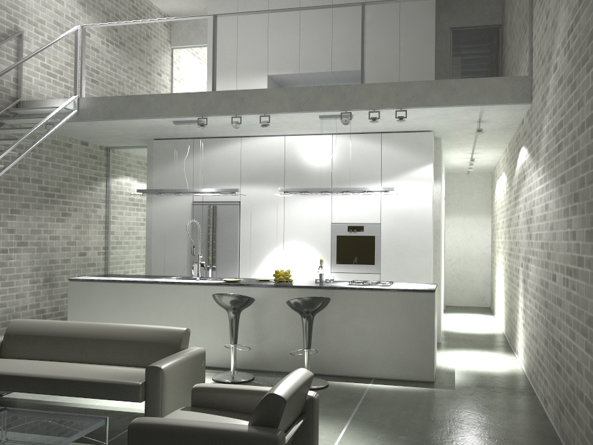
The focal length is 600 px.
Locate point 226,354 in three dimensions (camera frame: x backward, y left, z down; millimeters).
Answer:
(-6877, 798, 1512)

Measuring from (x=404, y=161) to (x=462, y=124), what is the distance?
94 centimetres

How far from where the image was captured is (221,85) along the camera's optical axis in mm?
11312

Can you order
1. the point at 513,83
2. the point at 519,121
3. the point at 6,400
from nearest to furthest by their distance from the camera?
the point at 6,400 < the point at 513,83 < the point at 519,121

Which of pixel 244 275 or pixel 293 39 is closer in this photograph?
pixel 244 275

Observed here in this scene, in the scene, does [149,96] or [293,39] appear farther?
[293,39]

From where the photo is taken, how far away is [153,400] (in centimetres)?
453

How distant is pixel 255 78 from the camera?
11141 mm

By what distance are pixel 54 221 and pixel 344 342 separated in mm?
4882

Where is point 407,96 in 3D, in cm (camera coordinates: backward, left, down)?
(-683, -126, -143)

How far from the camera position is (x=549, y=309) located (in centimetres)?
522

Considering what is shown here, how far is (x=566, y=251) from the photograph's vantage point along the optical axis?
175 inches

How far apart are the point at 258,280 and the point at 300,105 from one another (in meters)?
2.16

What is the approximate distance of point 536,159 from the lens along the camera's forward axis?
6.08 meters

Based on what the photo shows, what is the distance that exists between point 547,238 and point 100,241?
23.7 ft

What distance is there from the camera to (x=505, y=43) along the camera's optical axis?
10103 millimetres

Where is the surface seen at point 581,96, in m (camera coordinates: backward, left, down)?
(-3.98, -1.89, -0.83)

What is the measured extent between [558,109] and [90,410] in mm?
4665

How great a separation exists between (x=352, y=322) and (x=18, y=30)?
5.90 metres

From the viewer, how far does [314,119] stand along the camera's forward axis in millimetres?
7617

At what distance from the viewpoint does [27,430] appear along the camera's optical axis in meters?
3.88

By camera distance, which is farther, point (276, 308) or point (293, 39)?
point (293, 39)

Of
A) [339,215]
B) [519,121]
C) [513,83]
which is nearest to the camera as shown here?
[513,83]
